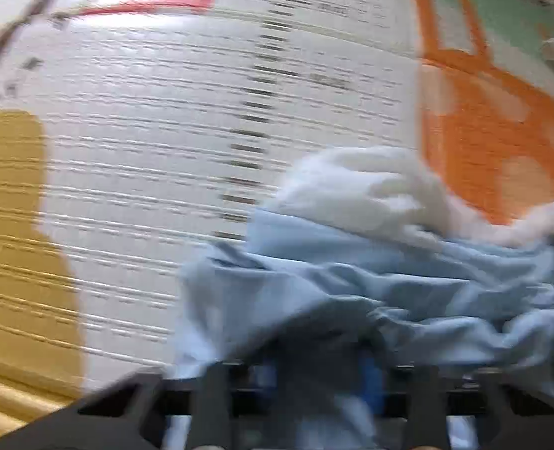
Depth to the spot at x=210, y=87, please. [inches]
approx. 9.0 inches
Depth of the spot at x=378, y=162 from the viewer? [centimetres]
approx. 16.9 centimetres
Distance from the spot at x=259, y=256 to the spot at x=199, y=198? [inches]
approx. 2.9 inches
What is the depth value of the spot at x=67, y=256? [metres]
approx. 0.180 metres
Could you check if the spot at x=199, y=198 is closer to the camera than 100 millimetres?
no
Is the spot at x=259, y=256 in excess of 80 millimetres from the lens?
yes
